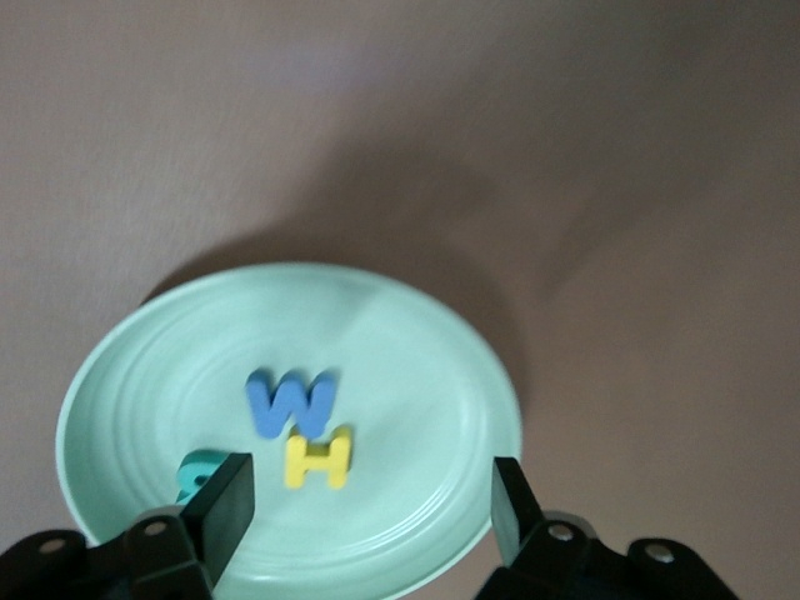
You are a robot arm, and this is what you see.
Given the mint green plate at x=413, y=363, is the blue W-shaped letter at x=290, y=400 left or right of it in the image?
left
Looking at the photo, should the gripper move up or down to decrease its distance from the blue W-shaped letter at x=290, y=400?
up
